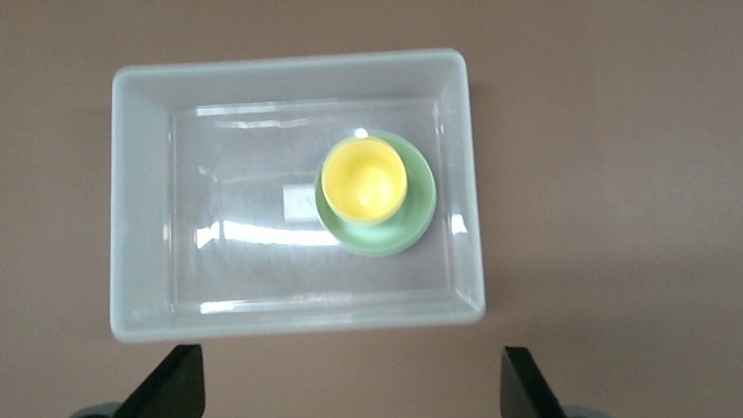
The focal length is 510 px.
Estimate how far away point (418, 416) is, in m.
0.515
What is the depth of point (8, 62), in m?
0.559
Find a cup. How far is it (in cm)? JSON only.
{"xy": [361, 179], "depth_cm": 44.3}
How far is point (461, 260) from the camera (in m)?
0.500
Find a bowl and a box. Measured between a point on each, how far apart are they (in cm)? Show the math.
Bowl: at (413, 221), depth ≈ 48.7 cm
Box: at (290, 318), depth ≈ 47.6 cm
Offset in the image plane ≈ 14.7 cm
Depth offset = 48.7 − 47.6 = 1.1 cm
Total distance = √(offset in the image plane² + depth offset²) = √(14.7² + 1.1²) = 14.7 cm
